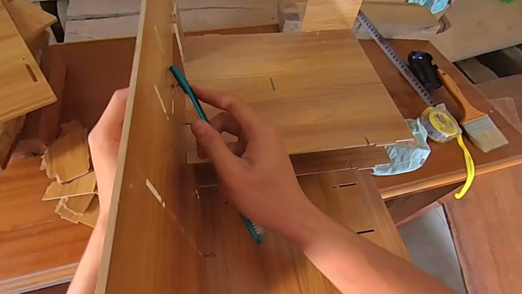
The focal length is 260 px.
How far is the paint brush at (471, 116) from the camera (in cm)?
52.3
